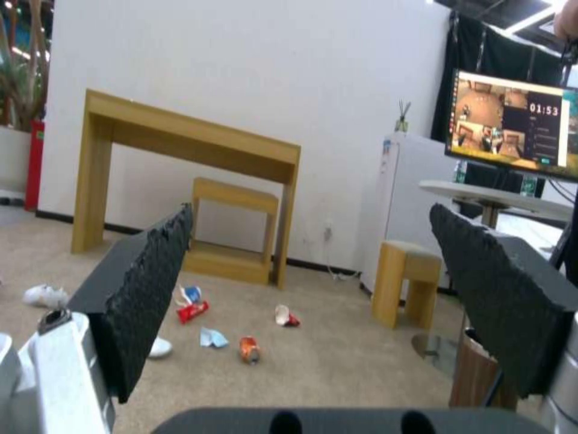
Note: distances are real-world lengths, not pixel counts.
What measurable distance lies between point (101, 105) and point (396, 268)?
197.2cm

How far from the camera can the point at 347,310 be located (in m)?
1.941

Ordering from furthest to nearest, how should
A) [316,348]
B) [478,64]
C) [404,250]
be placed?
[478,64], [404,250], [316,348]

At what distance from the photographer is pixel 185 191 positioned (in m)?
2.460

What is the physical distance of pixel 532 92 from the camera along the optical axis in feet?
4.419

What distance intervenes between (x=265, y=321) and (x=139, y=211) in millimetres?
1471

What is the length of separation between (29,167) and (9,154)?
0.153 metres

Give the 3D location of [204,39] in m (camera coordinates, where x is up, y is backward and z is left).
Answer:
(1.091, -2.379, 0.702)

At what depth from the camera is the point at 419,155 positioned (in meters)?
2.175

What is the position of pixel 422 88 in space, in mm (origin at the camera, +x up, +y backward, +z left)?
(919, -2777, -1273)

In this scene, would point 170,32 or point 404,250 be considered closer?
point 404,250

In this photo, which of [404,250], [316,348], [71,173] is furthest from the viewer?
[71,173]

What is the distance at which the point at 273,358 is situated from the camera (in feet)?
4.104

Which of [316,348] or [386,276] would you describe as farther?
[386,276]

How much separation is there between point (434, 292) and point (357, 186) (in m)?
1.038

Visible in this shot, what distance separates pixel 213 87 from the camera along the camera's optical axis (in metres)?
2.424

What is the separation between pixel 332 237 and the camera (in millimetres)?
2713

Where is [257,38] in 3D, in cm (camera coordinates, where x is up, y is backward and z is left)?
(112.8, -245.4, 27.4)

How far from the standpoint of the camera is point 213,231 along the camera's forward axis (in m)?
2.498

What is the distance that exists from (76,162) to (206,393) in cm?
205.3

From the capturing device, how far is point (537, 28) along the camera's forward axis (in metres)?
5.506

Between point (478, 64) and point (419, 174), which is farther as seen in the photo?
point (478, 64)

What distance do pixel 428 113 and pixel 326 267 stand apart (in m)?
1.504
